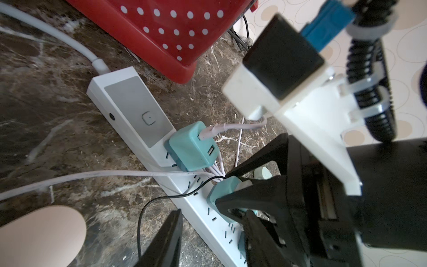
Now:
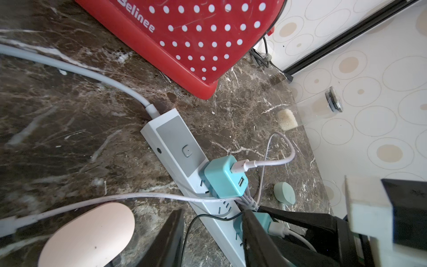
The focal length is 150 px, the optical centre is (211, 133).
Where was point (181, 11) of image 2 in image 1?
out of view
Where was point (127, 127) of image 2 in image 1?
[82, 115]
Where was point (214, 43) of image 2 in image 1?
[190, 14]
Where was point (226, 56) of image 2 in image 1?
[205, 31]
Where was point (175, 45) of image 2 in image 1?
[141, 13]
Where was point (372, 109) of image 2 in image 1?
hidden
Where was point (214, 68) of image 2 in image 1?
[191, 46]
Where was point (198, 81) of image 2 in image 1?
[173, 61]
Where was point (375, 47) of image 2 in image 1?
[347, 37]
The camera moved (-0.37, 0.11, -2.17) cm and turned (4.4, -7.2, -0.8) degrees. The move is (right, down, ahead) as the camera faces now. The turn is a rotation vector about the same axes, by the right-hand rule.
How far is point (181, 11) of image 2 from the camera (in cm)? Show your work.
Match in image 1: out of view, so can't triangulate
Depth ≈ 16.0 cm
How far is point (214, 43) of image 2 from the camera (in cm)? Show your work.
Match in image 1: (190, 14)
Lens distortion: small, but non-square pixels can throw off triangulation
Depth ≈ 18.2 cm
